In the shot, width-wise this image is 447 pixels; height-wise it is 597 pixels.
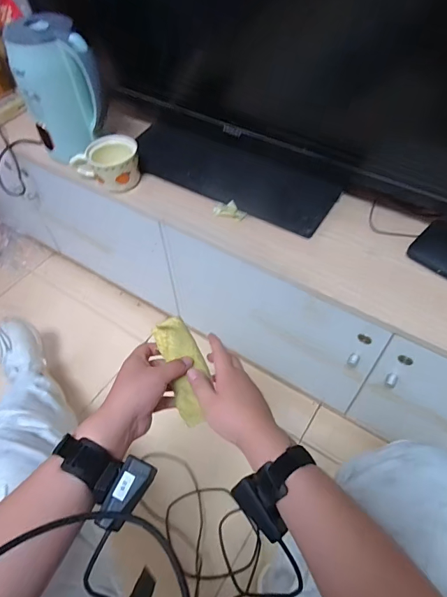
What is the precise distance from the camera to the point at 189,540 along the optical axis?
0.852 metres

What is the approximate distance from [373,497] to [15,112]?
1.201 meters

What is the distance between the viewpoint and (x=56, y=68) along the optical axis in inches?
29.98

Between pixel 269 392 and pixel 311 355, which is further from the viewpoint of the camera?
pixel 269 392

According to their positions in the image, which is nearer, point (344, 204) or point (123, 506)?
point (123, 506)

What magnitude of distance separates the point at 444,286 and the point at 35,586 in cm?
70.0

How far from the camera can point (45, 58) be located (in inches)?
29.37

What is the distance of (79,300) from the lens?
50.59 inches

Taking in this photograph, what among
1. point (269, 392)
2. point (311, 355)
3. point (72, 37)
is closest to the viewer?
point (72, 37)

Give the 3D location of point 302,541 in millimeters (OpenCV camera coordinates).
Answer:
(73, 225, 361)

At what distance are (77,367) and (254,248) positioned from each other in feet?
2.583

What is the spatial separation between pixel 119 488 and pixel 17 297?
1175 millimetres

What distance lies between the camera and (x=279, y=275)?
71.7cm

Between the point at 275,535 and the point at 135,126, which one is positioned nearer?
the point at 275,535

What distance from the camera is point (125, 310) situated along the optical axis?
4.163ft

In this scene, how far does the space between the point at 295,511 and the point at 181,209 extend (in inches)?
23.94

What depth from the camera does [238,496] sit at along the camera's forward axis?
445mm

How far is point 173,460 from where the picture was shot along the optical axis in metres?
0.960

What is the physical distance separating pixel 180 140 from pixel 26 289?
81.8 cm

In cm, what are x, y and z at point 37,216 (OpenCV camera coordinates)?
(-65.2, -28.8, 136.3)

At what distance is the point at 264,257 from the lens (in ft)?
2.460

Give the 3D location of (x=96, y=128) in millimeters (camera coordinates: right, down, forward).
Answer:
(-277, -370, 851)

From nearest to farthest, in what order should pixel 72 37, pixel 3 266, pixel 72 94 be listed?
pixel 72 37 < pixel 72 94 < pixel 3 266
